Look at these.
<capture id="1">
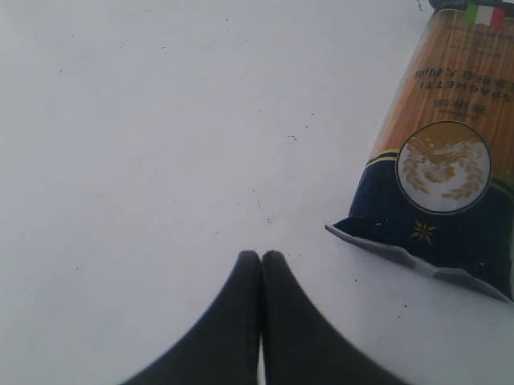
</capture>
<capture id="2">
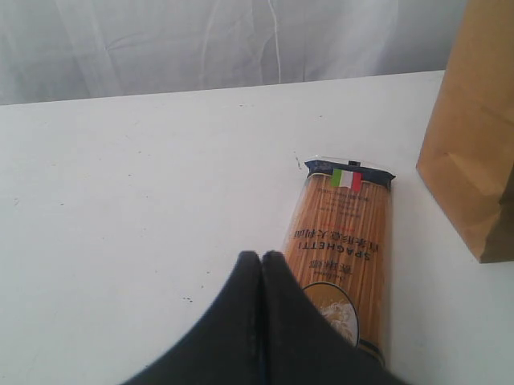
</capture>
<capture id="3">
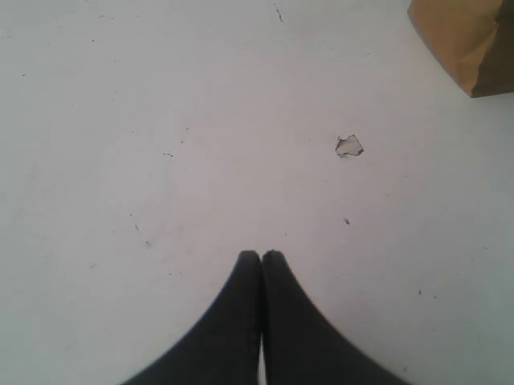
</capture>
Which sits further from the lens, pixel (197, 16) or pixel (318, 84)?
pixel (197, 16)
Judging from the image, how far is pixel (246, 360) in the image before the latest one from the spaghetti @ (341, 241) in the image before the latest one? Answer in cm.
28.2 cm
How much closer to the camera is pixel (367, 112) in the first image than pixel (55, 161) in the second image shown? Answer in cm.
21.2 cm
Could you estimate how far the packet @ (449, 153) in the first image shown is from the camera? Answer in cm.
24.8 cm
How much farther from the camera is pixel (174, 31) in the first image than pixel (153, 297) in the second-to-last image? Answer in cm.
13.2 cm
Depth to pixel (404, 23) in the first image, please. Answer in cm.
39.7 cm
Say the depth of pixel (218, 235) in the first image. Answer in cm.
26.6 cm
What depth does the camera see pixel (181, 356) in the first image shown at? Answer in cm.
6.7 cm
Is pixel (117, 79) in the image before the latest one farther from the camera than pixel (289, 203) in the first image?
yes
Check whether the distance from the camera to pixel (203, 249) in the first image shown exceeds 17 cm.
yes
